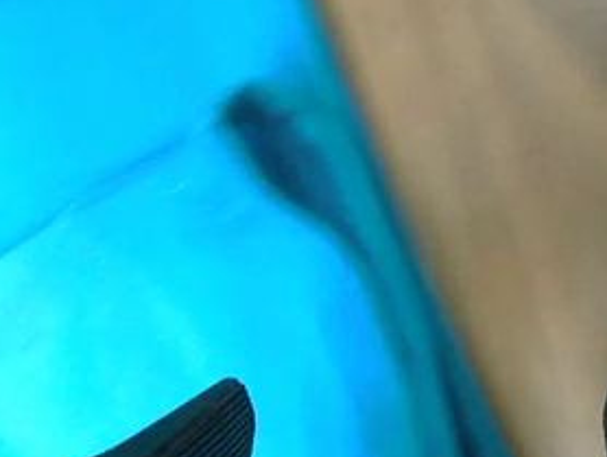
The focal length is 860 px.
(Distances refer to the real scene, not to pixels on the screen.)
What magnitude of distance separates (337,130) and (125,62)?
0.054m

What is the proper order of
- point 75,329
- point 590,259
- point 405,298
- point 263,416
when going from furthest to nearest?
point 75,329
point 263,416
point 405,298
point 590,259

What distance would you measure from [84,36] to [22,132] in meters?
0.032

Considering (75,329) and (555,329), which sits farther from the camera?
(75,329)

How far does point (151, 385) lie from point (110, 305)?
21mm

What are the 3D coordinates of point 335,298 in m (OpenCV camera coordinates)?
(0.007, 0.014, 0.175)

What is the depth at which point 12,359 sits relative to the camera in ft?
0.780

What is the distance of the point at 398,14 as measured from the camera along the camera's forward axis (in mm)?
157

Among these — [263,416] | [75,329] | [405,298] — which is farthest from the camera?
[75,329]

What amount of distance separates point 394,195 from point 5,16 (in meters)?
0.104

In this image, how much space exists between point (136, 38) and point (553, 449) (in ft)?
0.396

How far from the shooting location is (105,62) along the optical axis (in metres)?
0.198

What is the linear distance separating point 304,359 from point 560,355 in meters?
0.056

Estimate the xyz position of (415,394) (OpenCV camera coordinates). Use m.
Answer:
(0.022, 0.033, 0.167)

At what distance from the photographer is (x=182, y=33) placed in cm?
18.4

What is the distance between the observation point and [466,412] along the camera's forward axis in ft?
0.536

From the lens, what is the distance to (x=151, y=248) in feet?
0.659

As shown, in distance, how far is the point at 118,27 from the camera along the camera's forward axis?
0.194 metres

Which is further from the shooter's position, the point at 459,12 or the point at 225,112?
the point at 225,112

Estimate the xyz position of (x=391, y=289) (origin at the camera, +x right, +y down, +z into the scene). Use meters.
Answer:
(0.017, 0.012, 0.166)

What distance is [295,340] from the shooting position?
0.183m

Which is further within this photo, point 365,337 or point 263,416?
point 263,416

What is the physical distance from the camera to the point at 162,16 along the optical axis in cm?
18.6
